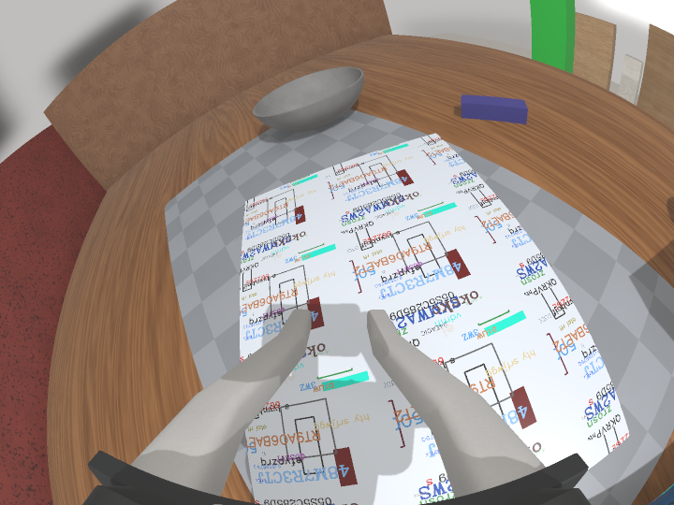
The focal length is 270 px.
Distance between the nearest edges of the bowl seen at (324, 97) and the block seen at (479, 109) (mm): 118
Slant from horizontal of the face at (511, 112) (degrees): 89
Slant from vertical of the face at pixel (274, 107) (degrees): 32
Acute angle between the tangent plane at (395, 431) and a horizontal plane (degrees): 0
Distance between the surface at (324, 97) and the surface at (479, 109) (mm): 230
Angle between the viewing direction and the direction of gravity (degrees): 40
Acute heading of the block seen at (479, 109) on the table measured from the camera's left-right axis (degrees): 23
